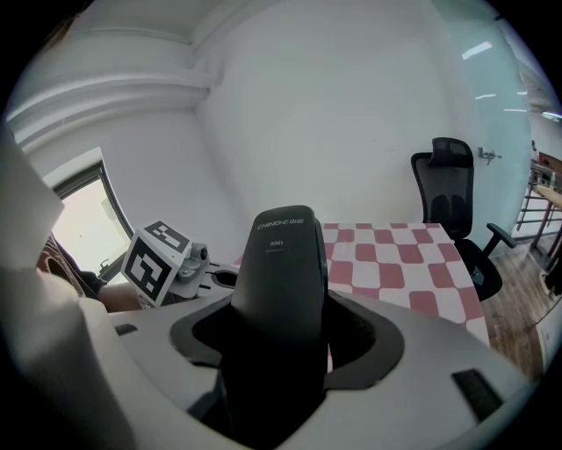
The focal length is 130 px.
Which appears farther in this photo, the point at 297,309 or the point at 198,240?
the point at 198,240

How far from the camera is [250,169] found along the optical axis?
120.4 centimetres

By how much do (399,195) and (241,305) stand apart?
1164 millimetres

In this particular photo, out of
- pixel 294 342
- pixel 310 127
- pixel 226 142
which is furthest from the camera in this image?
pixel 226 142

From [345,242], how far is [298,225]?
1.357ft

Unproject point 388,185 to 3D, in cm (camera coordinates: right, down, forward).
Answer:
(76.6, -29.4, 78.7)

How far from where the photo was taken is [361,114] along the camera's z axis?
0.64 meters

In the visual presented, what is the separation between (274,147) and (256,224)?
3.603 feet

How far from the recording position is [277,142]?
3.175 feet

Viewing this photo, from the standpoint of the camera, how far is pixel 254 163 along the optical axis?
1158 mm

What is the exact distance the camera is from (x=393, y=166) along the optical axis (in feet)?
2.33

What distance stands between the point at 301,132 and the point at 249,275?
1.07 meters

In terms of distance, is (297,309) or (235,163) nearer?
(297,309)

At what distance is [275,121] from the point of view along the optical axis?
878mm

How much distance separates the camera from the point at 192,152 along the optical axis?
1.13 m

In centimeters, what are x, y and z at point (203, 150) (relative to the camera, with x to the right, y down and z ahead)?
(-87.7, -83.1, 122.9)

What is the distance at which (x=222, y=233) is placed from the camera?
149.1cm
